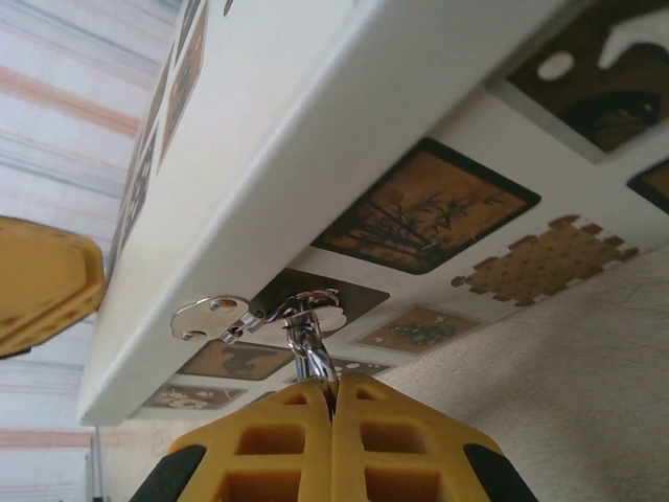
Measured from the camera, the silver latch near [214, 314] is 0.082 metres away.
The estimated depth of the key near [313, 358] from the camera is 0.087 metres.
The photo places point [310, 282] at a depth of 0.081 metres.
